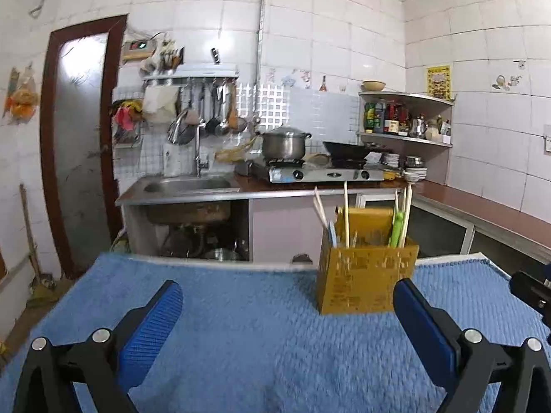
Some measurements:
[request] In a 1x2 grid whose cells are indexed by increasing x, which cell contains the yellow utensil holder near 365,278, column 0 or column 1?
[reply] column 1
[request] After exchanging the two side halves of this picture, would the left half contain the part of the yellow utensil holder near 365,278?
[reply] yes
